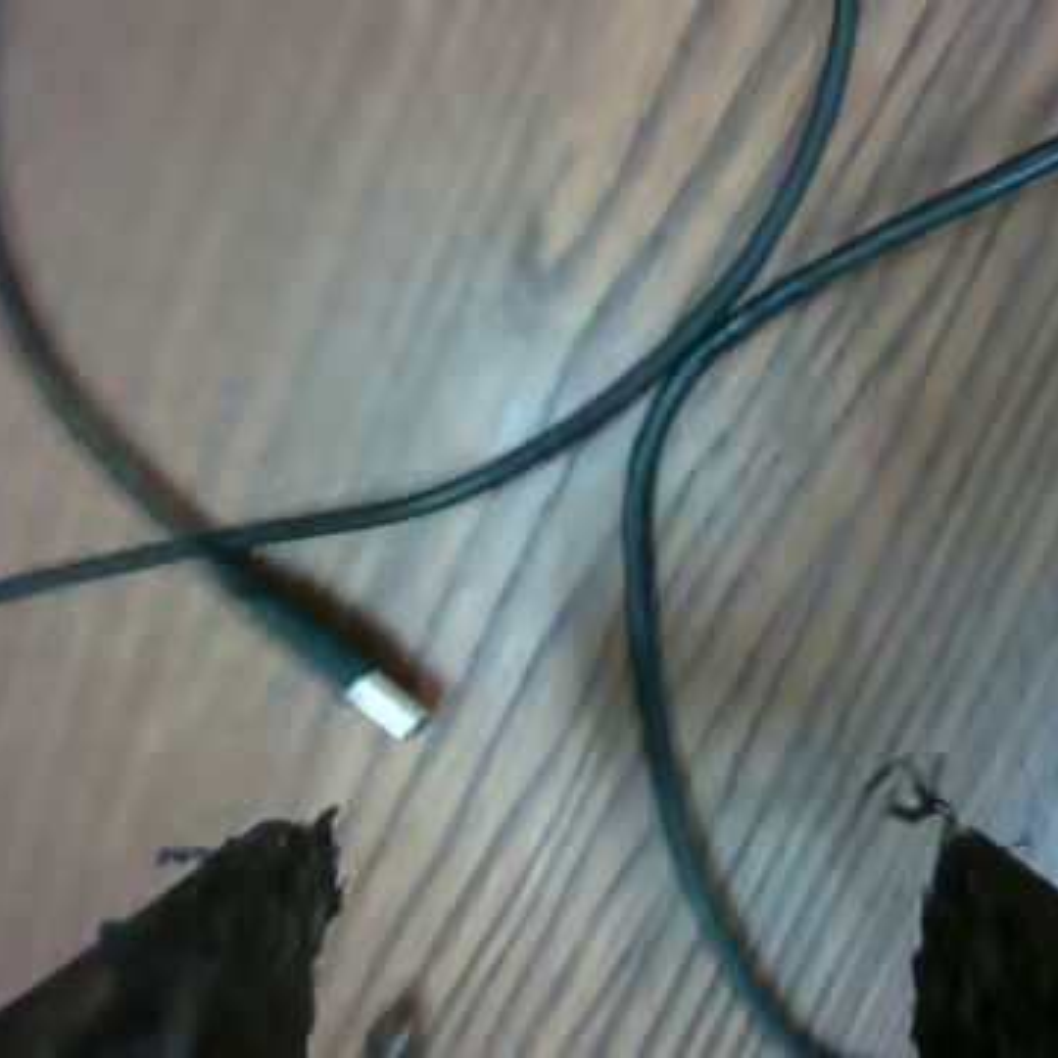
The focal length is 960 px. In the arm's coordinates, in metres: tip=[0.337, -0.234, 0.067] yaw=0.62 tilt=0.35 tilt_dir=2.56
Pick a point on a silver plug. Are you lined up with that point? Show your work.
Silver plug: at (386, 706)
Spot straight below the gripper: (691, 679)
Error right in the picture: about -0.052 m
Error up in the picture: about -0.004 m
Picture right, in the arm's axes = (cos(yaw), sin(yaw)) = (cos(0.62), sin(0.62)) = (0.814, 0.581)
Picture up, in the arm's axes = (-sin(yaw), cos(yaw)) = (-0.581, 0.814)
Move = error right * picture right + error up * picture up = -0.052 * (0.814, 0.581) + (-0.004) * (-0.581, 0.814) = (-0.040, -0.033) m
New position = tip + move = (0.337, -0.234) + (-0.040, -0.033) = (0.297, -0.267) m
Length of the move = sqrt((-0.040)^2 + (-0.033)^2) = 0.052 m
Lined up (within 0.02 m)? 0.052 >= 0.02, so no
